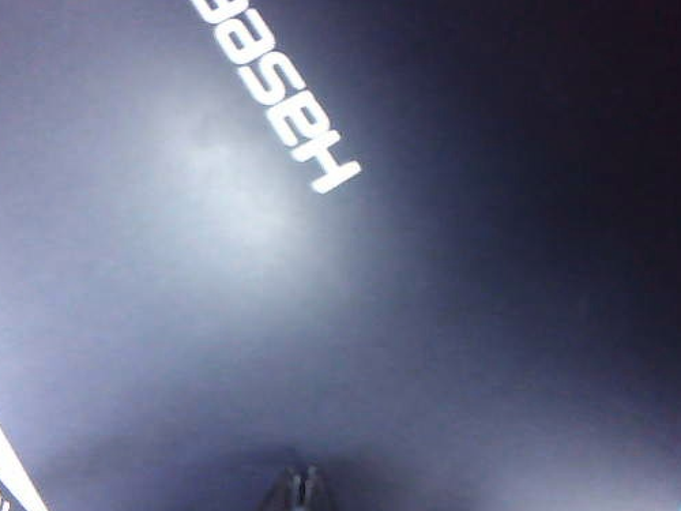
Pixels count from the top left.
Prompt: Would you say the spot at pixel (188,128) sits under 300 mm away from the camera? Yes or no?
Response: yes

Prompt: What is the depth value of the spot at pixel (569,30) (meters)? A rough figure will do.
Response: 0.23

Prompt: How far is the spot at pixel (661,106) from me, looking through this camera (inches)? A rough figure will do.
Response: 9

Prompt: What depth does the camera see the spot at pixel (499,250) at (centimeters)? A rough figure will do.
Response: 22

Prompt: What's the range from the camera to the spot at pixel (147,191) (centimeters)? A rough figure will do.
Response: 23

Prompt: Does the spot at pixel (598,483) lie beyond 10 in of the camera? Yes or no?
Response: no

